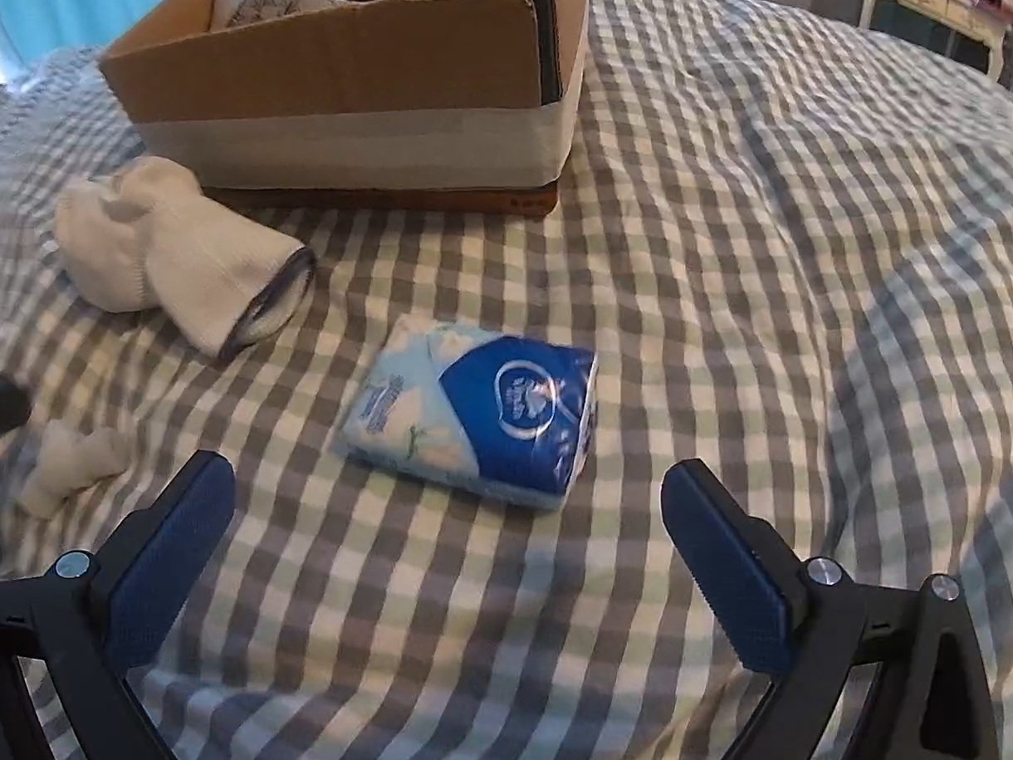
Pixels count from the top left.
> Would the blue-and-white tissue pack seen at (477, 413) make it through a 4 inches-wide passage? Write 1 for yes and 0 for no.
1
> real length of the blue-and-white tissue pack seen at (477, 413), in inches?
about 3 inches
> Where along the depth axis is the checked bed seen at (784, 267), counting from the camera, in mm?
about 199 millimetres
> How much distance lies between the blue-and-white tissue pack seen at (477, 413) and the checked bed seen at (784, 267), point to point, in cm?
about 16 centimetres
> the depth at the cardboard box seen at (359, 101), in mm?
about 181 millimetres
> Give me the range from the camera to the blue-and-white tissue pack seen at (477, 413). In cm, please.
about 15 centimetres
